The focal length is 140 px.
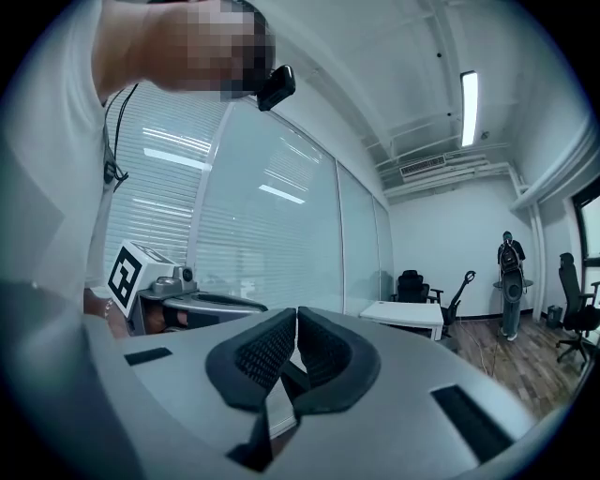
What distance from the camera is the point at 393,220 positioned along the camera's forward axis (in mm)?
3005

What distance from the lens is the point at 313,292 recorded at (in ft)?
3.111

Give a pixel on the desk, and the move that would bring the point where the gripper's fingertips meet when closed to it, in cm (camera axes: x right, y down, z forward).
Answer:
[404, 314], offset (108.0, 74.9, 105.5)

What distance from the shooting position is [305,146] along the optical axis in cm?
111.6

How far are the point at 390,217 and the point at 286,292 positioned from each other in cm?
328.6

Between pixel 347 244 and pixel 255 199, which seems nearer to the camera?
pixel 255 199

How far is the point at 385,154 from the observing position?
2561 millimetres

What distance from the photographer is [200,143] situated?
1.789ft

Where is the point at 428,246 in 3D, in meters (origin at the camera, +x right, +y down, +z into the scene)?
(2.767, 0.197, 2.437)

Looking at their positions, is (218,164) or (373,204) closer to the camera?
(218,164)

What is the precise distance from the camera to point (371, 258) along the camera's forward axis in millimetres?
1800

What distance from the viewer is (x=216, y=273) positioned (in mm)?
559

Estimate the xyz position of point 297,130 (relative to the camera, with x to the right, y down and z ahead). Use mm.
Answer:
(-26, -931, 1070)

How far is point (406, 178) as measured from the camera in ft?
7.966

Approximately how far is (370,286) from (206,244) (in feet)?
6.026

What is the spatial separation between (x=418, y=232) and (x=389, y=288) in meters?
1.427

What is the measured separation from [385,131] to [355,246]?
2214 millimetres

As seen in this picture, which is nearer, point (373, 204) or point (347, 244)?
point (347, 244)
